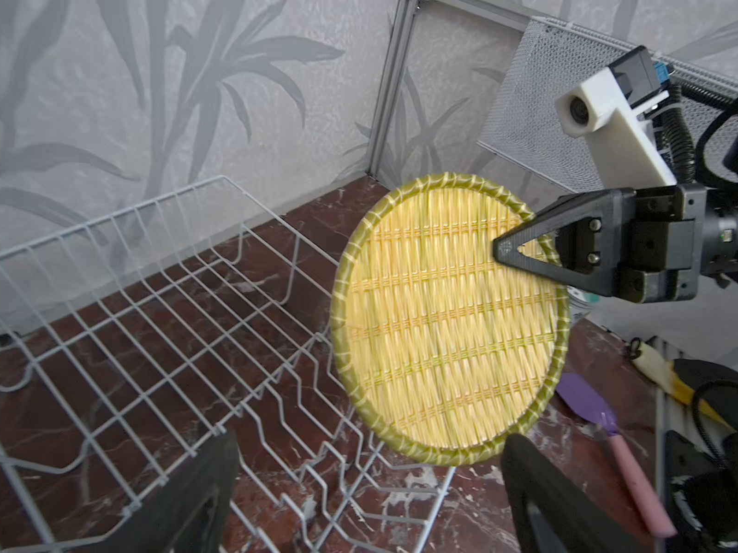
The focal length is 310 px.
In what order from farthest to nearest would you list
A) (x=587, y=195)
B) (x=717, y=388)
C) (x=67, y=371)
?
(x=717, y=388), (x=67, y=371), (x=587, y=195)

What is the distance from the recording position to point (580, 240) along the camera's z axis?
0.723 feet

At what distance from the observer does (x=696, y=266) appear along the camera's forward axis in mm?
183

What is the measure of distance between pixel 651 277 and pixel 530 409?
0.360 ft

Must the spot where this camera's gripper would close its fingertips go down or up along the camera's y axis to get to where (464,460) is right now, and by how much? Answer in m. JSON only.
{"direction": "down", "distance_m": 0.060}

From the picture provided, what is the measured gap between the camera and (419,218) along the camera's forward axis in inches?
8.07

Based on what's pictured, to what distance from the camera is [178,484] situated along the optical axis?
73 millimetres

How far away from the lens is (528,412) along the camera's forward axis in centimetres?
22.0

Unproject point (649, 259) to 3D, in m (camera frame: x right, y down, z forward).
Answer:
(0.175, -0.010, 0.194)

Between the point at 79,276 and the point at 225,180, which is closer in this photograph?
the point at 79,276

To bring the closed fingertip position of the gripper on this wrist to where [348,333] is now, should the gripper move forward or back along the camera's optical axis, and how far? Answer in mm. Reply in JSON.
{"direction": "forward", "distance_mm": 90}

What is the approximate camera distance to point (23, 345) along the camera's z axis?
359 millimetres

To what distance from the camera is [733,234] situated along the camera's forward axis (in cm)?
19.9

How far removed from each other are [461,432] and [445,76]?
68.1 cm

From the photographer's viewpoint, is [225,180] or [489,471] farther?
[225,180]

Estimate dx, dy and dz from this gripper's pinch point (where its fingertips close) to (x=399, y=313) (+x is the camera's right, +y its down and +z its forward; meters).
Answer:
(0.020, -0.027, 0.108)

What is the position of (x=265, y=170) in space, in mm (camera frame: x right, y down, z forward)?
(-196, -189, 592)

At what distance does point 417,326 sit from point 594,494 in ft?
1.275

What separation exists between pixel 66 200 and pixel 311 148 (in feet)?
1.345

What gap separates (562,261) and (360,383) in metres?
0.174

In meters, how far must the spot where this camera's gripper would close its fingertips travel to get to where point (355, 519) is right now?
0.294

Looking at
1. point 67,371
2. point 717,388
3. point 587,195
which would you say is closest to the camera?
point 587,195

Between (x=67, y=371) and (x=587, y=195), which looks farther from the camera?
(x=67, y=371)

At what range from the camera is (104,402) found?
33.9cm

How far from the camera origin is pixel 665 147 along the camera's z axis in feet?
0.689

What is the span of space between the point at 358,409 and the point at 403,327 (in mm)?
55

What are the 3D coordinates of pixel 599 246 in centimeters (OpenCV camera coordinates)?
(15.5, -1.9, 20.8)
